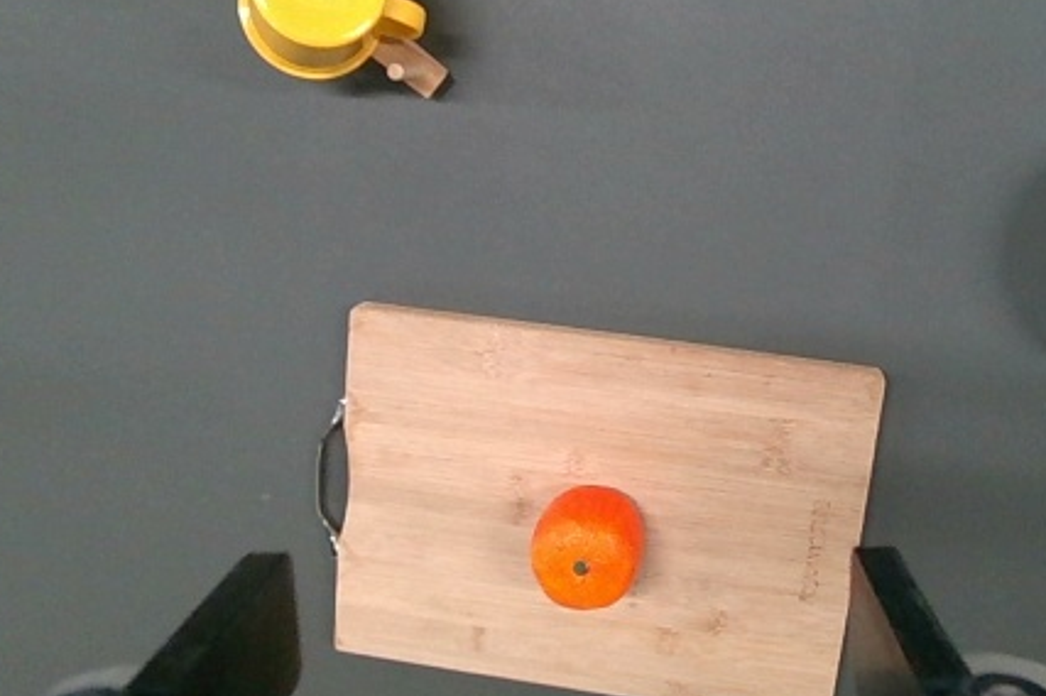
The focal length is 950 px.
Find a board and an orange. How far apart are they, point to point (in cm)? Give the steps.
Board: pixel (478, 415), depth ≈ 59.7 cm
Orange: pixel (589, 537), depth ≈ 54.5 cm
Difference across the image ≈ 9.5 cm
Depth difference = 59.7 − 54.5 = 5.2 cm
Total distance = √(difference across the image² + depth difference²) = √(9.5² + 5.2²) = 10.8 cm
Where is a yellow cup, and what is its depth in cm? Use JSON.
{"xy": [317, 3], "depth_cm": 46.5}
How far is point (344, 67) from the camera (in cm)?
52.5
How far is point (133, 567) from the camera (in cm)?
64.3
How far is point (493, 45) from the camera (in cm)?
56.8
